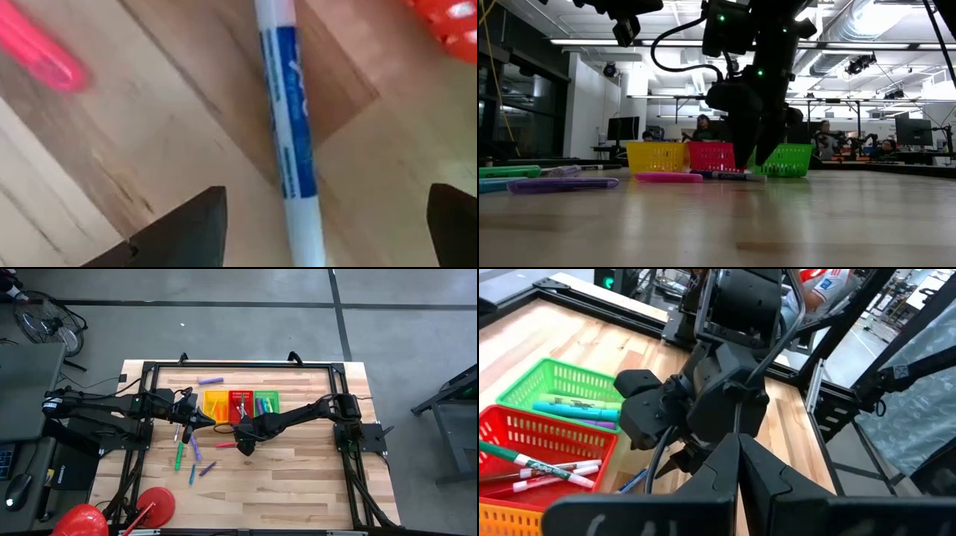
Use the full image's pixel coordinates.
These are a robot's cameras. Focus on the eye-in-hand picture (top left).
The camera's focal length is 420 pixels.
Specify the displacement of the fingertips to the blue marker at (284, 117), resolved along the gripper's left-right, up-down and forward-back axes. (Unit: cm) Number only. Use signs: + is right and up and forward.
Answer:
-1.3, +1.6, +1.7
